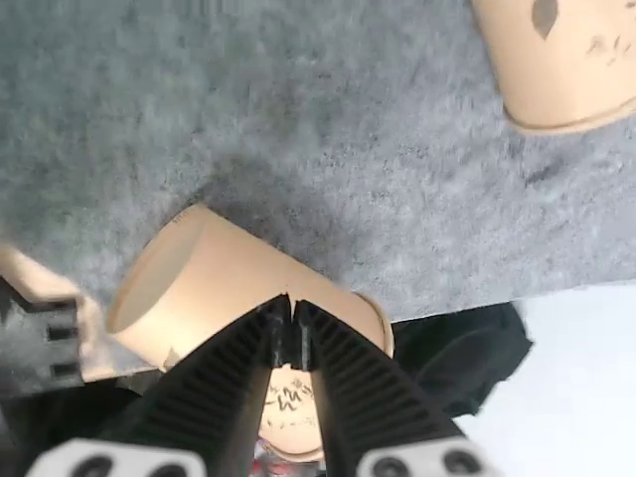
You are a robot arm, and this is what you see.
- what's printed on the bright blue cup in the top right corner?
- the cup in the top right is tan, not bright blue, and it has a brownish leaf-like mark on it.
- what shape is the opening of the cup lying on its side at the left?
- its opening is round, looking like an oval from this angle.
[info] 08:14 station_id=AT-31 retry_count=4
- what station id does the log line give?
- AT-31
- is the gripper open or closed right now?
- closed, fingertips together
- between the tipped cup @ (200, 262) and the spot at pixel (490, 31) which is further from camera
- the spot at pixel (490, 31)
